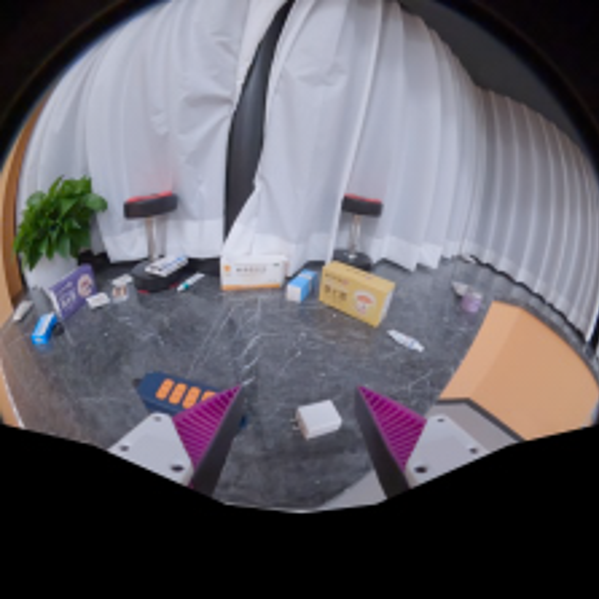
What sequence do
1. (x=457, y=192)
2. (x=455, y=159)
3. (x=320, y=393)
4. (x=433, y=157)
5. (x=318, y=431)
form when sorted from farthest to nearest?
(x=457, y=192) → (x=455, y=159) → (x=433, y=157) → (x=320, y=393) → (x=318, y=431)

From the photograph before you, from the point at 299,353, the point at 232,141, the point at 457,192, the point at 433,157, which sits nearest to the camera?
the point at 299,353

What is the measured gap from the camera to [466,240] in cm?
131.0

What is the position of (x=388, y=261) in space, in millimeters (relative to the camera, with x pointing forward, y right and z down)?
(985, 393, -167)

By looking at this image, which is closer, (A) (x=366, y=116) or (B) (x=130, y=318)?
(B) (x=130, y=318)

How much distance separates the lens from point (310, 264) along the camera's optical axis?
2.667ft

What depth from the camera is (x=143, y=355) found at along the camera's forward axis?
37.5 cm

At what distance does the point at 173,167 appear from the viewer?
0.491 meters

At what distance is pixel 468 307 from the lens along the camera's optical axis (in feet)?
2.158

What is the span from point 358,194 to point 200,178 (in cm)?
54.0

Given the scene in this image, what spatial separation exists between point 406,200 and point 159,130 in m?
0.891

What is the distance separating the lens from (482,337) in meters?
1.115

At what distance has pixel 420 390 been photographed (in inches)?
14.66

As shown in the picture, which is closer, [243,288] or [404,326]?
[404,326]

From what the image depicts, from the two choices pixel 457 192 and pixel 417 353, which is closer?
pixel 417 353

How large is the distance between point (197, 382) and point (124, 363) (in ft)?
0.605

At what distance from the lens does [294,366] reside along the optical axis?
1.351ft

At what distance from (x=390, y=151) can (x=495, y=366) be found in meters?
1.444

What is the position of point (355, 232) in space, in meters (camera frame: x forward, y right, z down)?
(0.786, 0.197, -0.236)

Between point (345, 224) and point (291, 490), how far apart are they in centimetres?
79.0

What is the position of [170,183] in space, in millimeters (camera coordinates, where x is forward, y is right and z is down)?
(533, -366, -328)

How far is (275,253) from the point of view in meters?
0.666

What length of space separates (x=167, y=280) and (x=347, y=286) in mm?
482
